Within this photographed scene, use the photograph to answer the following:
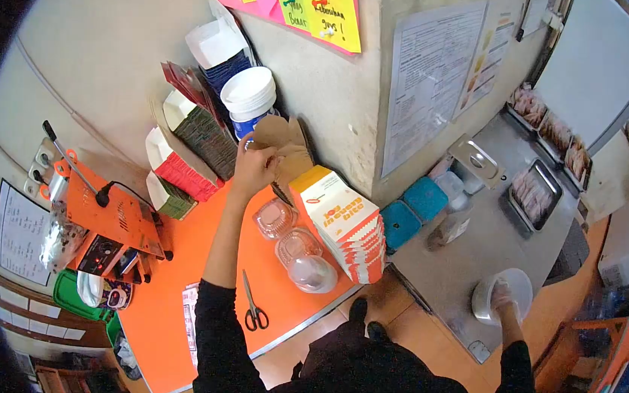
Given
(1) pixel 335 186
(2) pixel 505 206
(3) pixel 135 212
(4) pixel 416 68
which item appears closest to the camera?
(4) pixel 416 68

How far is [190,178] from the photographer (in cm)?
70.8

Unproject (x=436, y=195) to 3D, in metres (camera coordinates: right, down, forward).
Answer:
(0.343, -0.004, 0.592)

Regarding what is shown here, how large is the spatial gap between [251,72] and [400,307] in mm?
1356

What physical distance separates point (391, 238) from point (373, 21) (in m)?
0.562

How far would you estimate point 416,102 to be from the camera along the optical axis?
0.272m

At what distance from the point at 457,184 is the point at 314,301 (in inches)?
25.00

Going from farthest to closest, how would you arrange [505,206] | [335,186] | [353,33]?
[505,206]
[335,186]
[353,33]

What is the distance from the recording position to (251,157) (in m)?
0.417

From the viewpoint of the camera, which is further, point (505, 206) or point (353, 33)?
point (505, 206)

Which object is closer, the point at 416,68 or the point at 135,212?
the point at 416,68

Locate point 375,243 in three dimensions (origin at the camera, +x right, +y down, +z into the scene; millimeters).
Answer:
(115, 90, 426)

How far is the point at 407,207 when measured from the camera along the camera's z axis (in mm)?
593

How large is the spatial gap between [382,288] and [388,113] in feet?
4.209

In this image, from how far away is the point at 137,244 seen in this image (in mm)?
614

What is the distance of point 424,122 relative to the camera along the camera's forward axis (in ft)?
1.111

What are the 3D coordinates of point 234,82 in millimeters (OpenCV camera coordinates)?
(-197, -273, 485)

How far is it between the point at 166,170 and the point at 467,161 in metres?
0.918

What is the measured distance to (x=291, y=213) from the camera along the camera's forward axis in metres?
0.732

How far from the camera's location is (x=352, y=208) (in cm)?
45.3

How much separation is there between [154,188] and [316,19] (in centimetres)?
85.4

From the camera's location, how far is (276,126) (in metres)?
0.578

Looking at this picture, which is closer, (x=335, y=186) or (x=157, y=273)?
(x=335, y=186)
